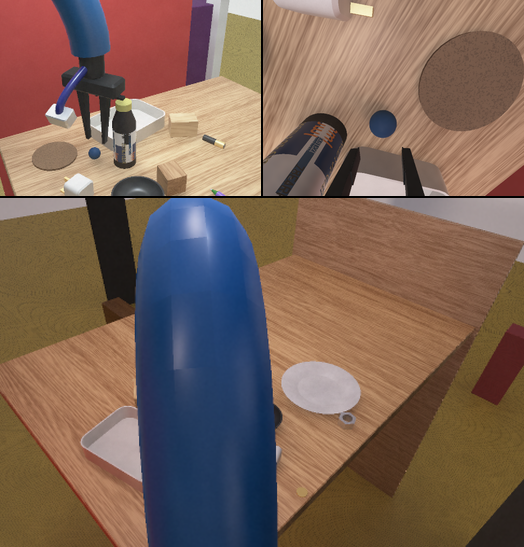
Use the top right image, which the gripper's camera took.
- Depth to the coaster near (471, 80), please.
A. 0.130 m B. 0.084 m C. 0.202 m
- A
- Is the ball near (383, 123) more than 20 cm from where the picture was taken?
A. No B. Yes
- A
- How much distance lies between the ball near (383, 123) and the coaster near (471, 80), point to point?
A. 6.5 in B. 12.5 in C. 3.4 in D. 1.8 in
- C
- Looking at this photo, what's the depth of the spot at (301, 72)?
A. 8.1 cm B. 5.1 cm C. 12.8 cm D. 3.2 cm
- C
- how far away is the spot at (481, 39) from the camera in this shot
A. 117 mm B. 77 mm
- A
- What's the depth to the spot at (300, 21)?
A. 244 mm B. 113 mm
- B
